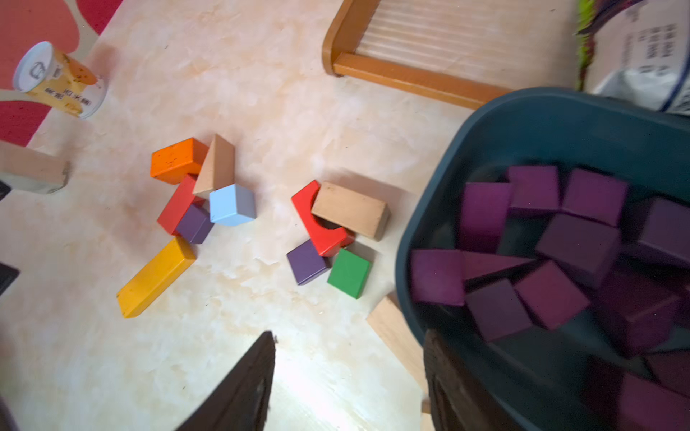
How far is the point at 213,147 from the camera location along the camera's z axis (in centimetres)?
25.5

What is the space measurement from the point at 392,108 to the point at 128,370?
1.226 feet

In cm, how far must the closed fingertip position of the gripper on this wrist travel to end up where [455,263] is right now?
8.0

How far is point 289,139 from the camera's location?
267mm

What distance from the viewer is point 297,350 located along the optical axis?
214 millimetres

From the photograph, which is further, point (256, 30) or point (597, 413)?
point (256, 30)

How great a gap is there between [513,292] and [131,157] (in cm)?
45.0

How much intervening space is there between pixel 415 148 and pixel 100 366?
39.8 cm

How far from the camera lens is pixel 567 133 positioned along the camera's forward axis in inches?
6.19

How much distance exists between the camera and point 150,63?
0.36m

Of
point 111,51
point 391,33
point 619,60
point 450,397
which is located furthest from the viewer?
point 111,51

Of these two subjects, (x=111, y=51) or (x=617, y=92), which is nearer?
(x=617, y=92)

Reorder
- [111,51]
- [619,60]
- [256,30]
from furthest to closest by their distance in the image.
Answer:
1. [111,51]
2. [256,30]
3. [619,60]

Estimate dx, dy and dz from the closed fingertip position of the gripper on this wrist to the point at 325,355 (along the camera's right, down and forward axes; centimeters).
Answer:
(-1.8, 6.8, 11.1)

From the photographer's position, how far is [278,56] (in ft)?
0.98

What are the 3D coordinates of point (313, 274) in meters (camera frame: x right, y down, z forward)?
(-0.029, 0.055, 0.210)

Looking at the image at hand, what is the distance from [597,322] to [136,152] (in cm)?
50.4

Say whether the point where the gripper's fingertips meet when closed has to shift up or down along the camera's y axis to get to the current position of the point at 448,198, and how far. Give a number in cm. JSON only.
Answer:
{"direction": "up", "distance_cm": 5.8}

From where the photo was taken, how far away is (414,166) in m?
0.22

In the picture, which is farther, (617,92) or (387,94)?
(387,94)

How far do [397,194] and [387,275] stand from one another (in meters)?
0.07

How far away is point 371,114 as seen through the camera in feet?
0.81

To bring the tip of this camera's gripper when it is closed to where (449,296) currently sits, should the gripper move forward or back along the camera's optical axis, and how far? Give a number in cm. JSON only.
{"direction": "forward", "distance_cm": 4.3}

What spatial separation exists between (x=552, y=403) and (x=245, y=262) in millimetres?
258

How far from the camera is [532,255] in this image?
0.594 ft

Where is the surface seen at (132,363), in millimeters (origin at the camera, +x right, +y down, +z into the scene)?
(-226, 153, 254)

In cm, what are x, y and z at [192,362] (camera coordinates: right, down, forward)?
(-15.1, 14.2, 23.7)
